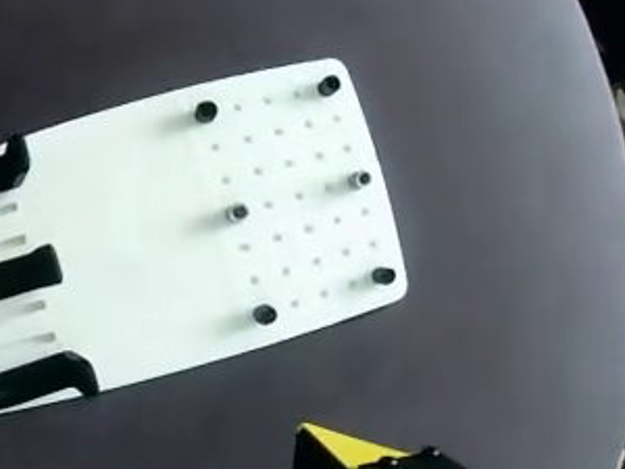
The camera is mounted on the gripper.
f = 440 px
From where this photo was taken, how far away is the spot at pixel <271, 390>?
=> 26.1 cm.
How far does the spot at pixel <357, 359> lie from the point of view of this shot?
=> 28.1 cm.
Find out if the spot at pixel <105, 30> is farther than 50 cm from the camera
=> No.
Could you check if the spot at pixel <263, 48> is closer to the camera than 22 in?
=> Yes.
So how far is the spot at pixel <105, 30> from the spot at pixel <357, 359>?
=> 26.3 cm.
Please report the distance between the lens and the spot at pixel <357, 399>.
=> 28.2 cm.
